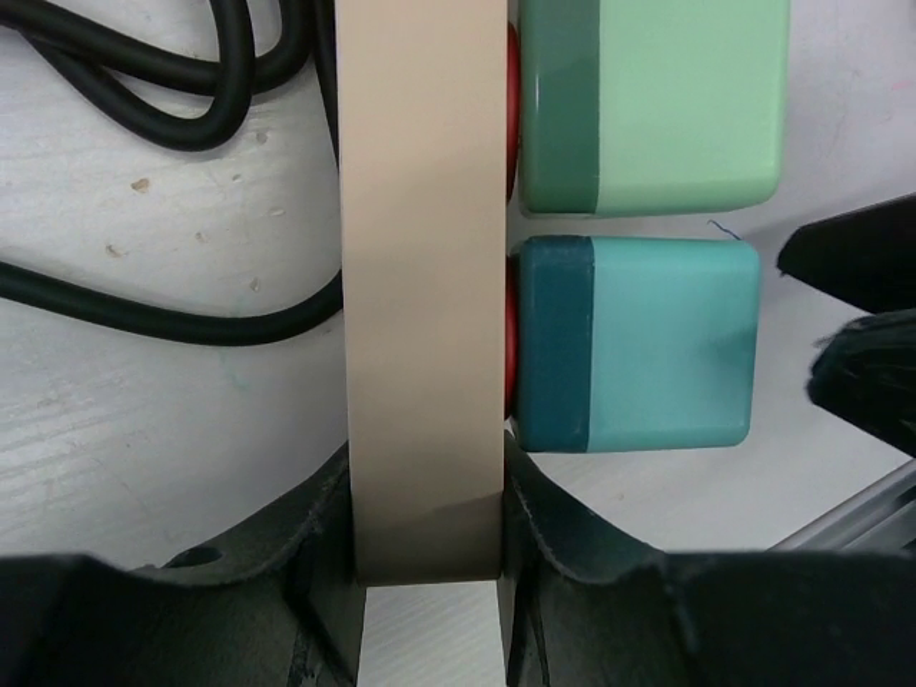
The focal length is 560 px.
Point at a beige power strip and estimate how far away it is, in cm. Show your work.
Location: (421, 63)
Endpoints: (345, 291), (504, 291)
Apparent size = 504 - 345 = 159 px
Real size ~ 2.7 cm
Distance from the camera = focal length * real size / apparent size = 560 * 2.7 / 159 = 9.5 cm
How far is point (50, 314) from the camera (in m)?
0.118
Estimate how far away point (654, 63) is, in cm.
9.2
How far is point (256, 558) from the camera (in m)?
0.074
